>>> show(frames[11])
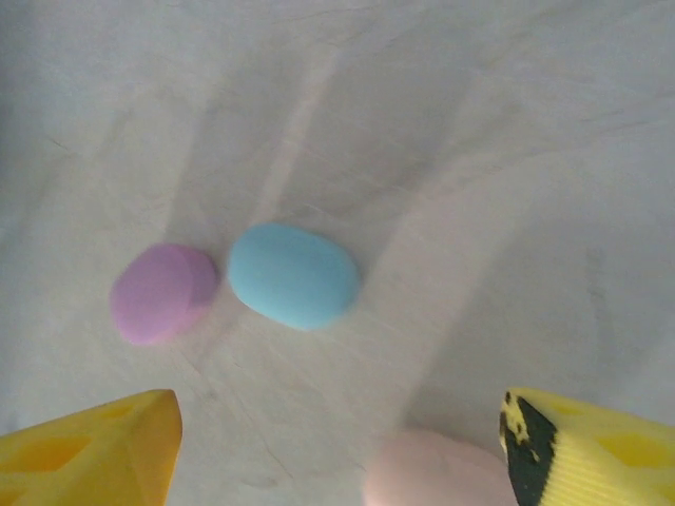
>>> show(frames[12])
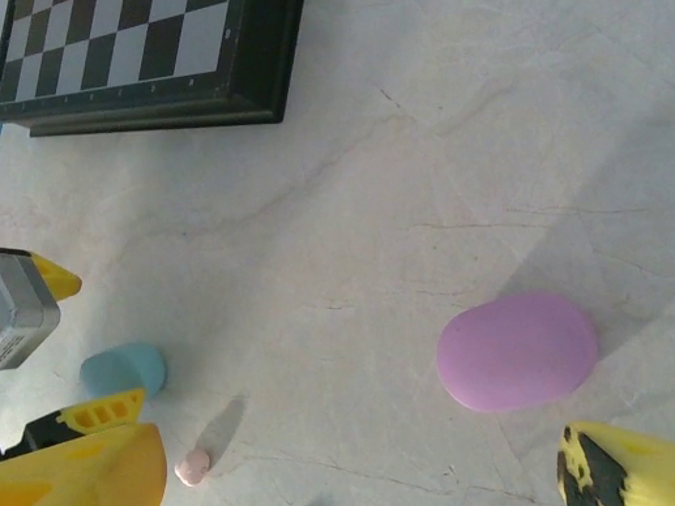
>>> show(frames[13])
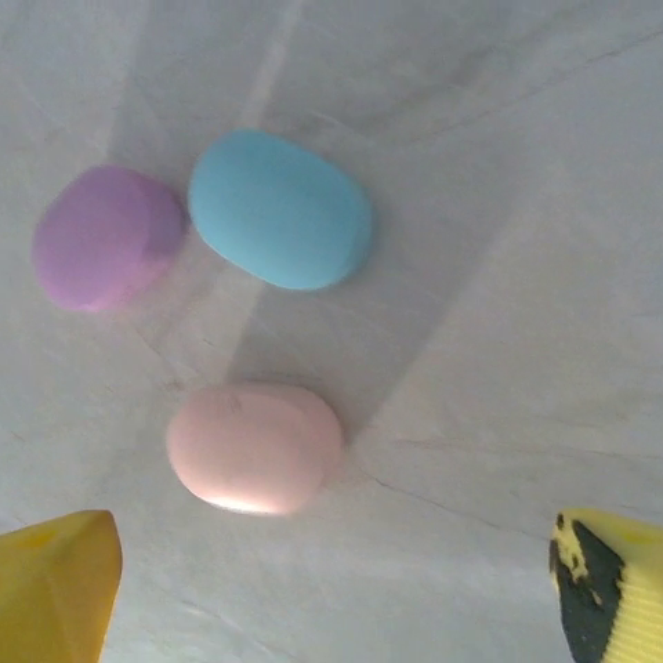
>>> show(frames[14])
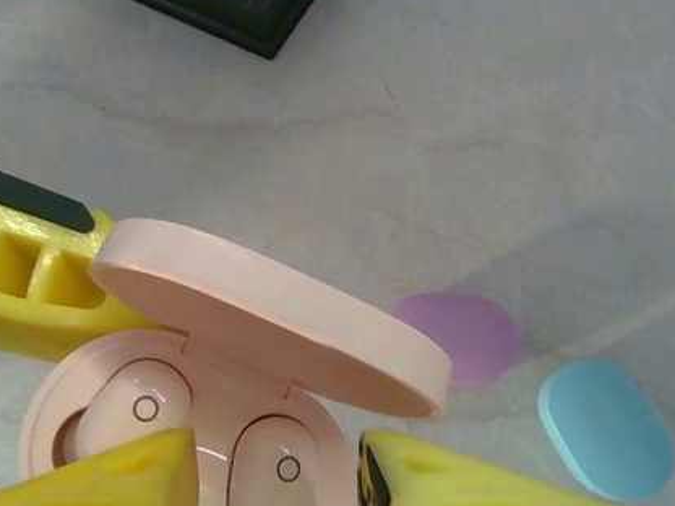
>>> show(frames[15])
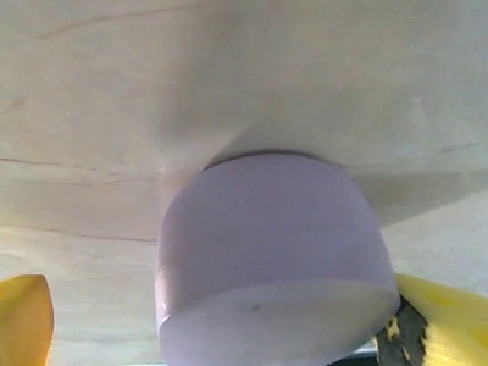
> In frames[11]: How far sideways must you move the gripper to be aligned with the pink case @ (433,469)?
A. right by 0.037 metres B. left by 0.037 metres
A
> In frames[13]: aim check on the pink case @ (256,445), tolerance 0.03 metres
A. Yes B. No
B
